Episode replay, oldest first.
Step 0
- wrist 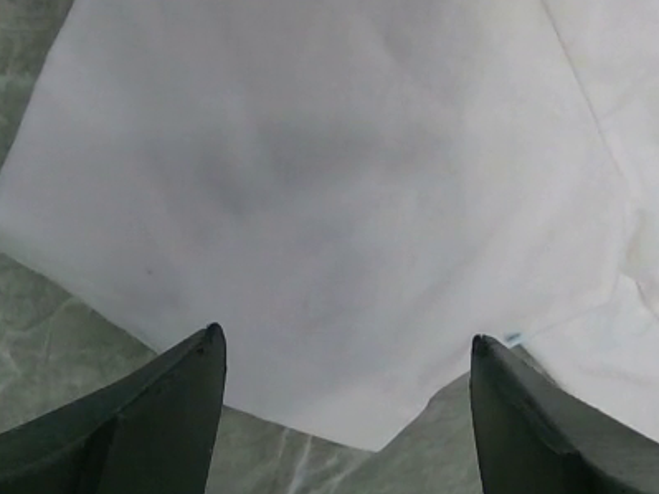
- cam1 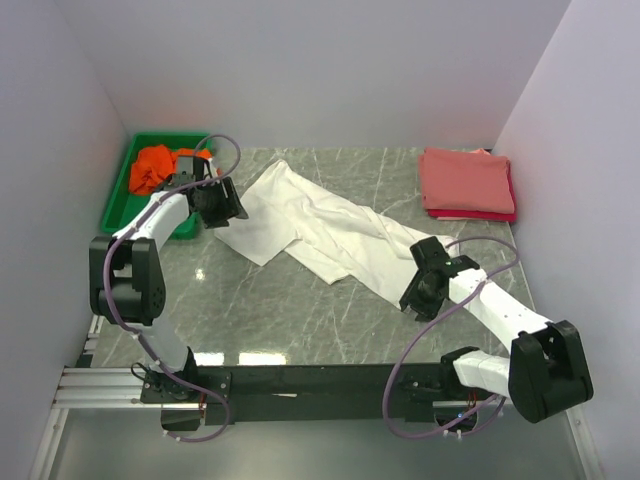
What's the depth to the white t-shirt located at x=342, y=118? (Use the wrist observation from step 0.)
223 mm
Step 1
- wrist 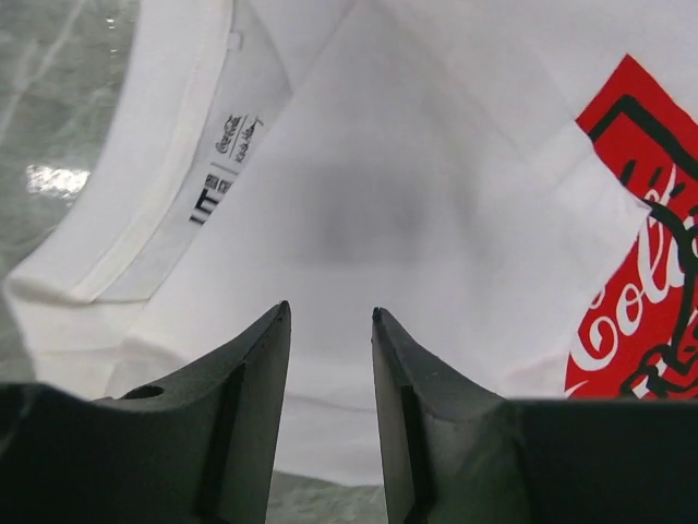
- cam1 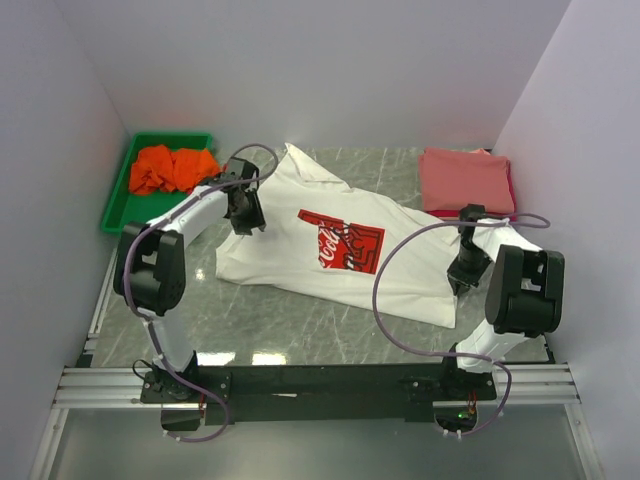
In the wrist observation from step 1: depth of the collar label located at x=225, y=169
170 mm
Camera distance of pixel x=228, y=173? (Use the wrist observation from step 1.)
171 mm
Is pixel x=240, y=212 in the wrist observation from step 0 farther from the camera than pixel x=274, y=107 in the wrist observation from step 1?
yes
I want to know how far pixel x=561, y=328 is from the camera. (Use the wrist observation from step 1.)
252 mm
